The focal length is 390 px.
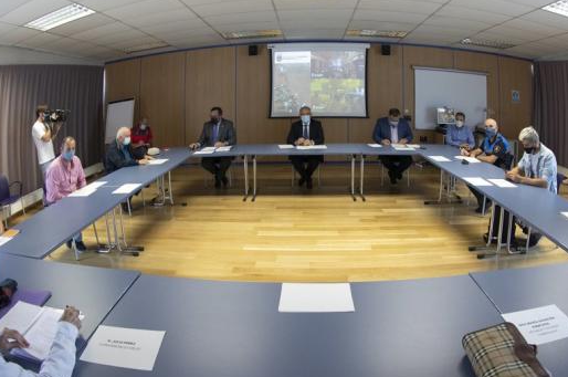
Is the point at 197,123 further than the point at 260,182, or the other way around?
the point at 197,123

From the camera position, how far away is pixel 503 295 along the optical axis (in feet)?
5.72

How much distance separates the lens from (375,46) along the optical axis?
8612 millimetres

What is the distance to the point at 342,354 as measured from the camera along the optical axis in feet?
4.62

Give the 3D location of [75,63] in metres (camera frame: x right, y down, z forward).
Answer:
(-4.03, -2.41, 8.25)

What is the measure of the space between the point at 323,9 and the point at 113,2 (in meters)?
2.64

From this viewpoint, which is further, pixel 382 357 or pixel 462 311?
pixel 462 311

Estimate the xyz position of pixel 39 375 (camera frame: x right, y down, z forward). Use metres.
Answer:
(-0.75, 0.58, 1.26)

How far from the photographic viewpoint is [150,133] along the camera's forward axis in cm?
880

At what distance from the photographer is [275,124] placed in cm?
905

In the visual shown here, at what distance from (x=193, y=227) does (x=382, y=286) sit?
12.0 feet

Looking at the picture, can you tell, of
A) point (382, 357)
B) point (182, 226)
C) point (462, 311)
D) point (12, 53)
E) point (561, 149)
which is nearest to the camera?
point (382, 357)

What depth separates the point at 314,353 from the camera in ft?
4.66

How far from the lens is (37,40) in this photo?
610 centimetres

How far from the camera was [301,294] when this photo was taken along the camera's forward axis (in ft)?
6.10

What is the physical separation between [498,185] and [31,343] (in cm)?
406

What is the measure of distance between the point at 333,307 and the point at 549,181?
3.42m

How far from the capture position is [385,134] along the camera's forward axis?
7.16m

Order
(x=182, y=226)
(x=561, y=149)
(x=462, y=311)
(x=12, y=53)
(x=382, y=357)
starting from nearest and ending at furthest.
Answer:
(x=382, y=357) < (x=462, y=311) < (x=182, y=226) < (x=12, y=53) < (x=561, y=149)

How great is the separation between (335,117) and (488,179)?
5.09 m

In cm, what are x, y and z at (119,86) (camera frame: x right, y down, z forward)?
(-370, -229, 951)

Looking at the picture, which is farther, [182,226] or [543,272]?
[182,226]

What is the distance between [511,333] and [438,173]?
281 inches
